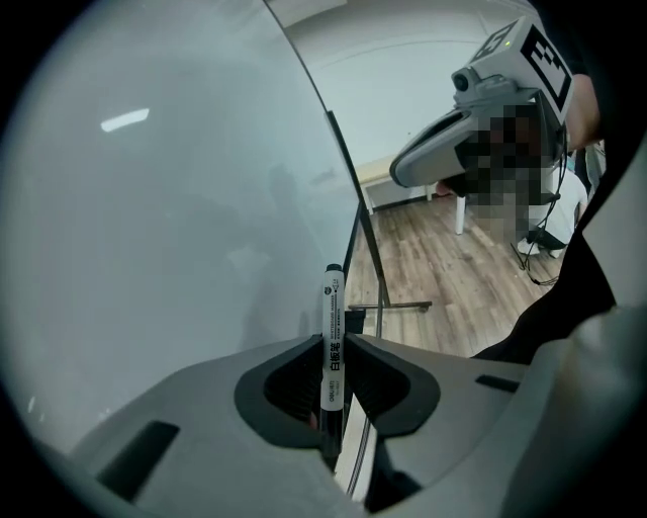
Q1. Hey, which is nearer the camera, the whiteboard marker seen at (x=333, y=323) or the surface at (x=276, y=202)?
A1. whiteboard marker seen at (x=333, y=323)

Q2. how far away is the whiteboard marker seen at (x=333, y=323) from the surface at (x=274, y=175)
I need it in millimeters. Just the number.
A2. 159

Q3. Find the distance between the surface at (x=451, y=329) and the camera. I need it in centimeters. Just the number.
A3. 76.3

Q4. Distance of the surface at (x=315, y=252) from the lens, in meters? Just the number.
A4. 0.212

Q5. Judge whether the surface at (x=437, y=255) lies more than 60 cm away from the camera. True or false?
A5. True

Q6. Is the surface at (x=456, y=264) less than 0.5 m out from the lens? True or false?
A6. False

